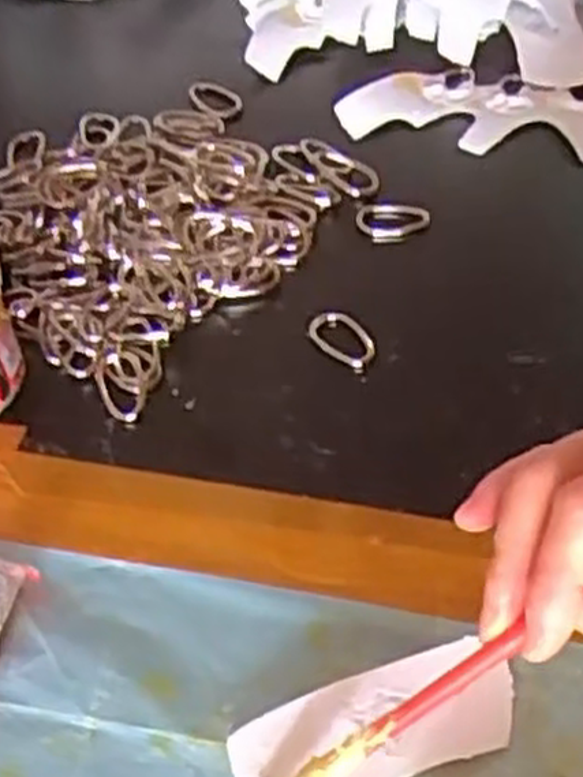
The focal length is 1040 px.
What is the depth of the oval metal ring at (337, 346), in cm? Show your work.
Edges: (311, 318), (374, 361)
Actual size ≈ 3.2 cm
Size in the image = √((374 − 311)² + (361 − 318)²) = 76 px
Depth = focal length × actual size ÷ size in the image = 1040 × 3.2 ÷ 76 = 43.8 cm
